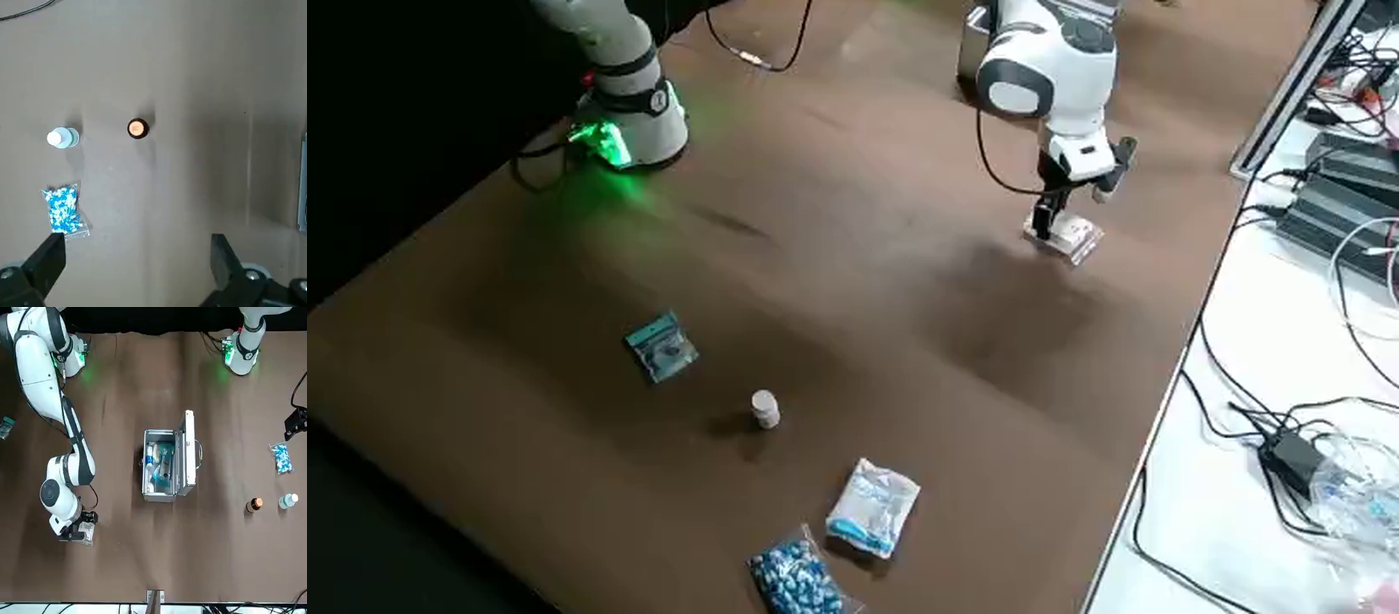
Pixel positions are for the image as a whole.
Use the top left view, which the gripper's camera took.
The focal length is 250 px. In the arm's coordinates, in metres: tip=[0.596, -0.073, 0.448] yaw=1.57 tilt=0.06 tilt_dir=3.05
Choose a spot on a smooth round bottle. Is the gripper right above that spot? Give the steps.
Smooth round bottle: at (63, 138)
Where the gripper would land: (151, 164)
Offset right in the picture ≈ -0.185 m
Offset up in the picture ≈ 0.064 m
Picture right, in the arm's axes = (cos(yaw), sin(yaw)) = (cos(1.57), sin(1.57)) = (0.001, 1.000)
Picture up, in the arm's axes = (-sin(yaw), cos(yaw)) = (-1.000, 0.001)
Move = offset right × picture right + offset up × picture up = -0.185 × (0.001, 1.000) + 0.064 × (-1.000, 0.001) = (-0.064, -0.185) m
Goal = tip + move = (0.596, -0.073) + (-0.064, -0.185) = (0.532, -0.258) m
Length of the move = √((-0.064)² + (-0.185)²) = 0.196 m
Lined up (within 0.02 m)? 0.196 ≥ 0.02, so no
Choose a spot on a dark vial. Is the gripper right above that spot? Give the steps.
Dark vial: at (137, 129)
Where the gripper would land: (151, 164)
Offset right in the picture ≈ -0.026 m
Offset up in the picture ≈ 0.082 m
Picture right, in the arm's axes = (cos(yaw), sin(yaw)) = (cos(1.57), sin(1.57)) = (0.001, 1.000)
Picture up, in the arm's axes = (-sin(yaw), cos(yaw)) = (-1.000, 0.001)
Move = offset right × picture right + offset up × picture up = -0.026 × (0.001, 1.000) + 0.082 × (-1.000, 0.001) = (-0.082, -0.026) m
Goal = tip + move = (0.596, -0.073) + (-0.082, -0.026) = (0.514, -0.099) m
Length of the move = √((-0.082)² + (-0.026)²) = 0.086 m
Lined up (within 0.02 m)? 0.086 ≥ 0.02, so no
